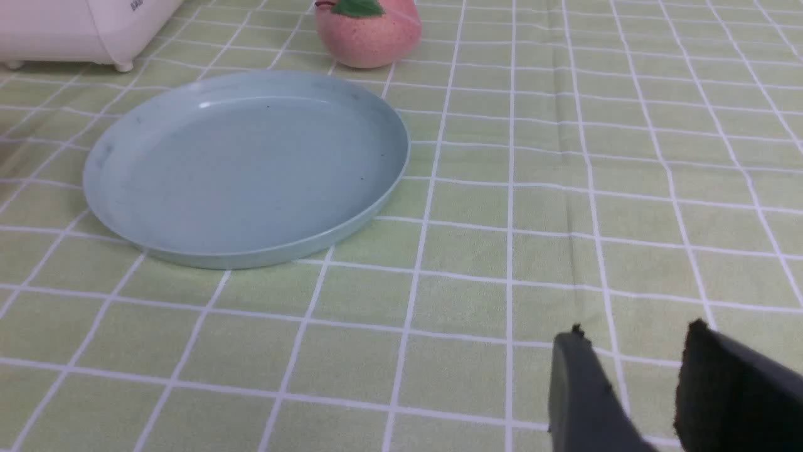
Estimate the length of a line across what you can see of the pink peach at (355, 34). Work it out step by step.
True size ≈ 7.9 cm
Endpoints: (318, 34), (421, 34)
Size in the image = 421 − 318 = 103 px
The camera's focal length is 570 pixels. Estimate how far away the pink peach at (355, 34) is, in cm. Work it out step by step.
Distance = focal length × true size / size in the image = 570 × 7.9 / 103 = 43.7 cm
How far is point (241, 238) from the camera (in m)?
0.308
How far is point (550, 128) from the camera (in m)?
0.394
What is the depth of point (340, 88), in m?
0.401
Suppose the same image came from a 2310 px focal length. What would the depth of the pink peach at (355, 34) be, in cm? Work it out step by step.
Distance = focal length × true size / size in the image = 2310 × 7.9 / 103 = 177.2 cm
